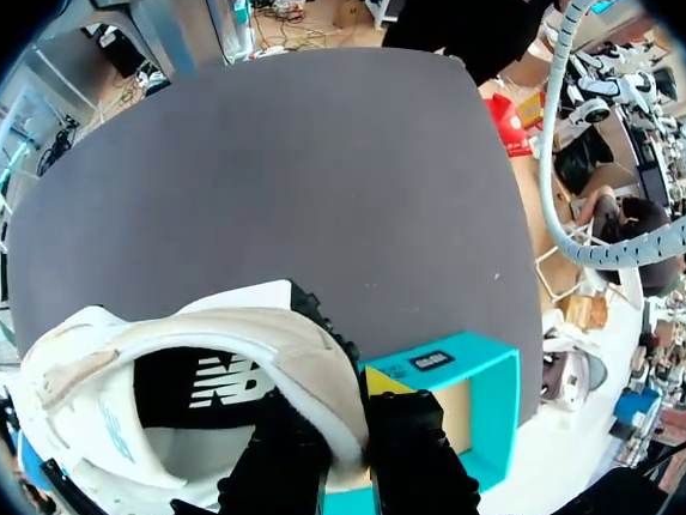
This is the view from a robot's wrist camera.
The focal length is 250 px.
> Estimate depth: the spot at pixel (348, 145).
Roughly 41.0 centimeters.
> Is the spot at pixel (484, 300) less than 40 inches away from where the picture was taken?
yes
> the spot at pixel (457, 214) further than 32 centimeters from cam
yes
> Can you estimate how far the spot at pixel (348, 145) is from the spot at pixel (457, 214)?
Just about 23.1 centimeters.
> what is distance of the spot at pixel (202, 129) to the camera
Somewhere near 37.9 centimeters.
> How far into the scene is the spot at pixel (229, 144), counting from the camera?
38.4 centimeters from the camera.
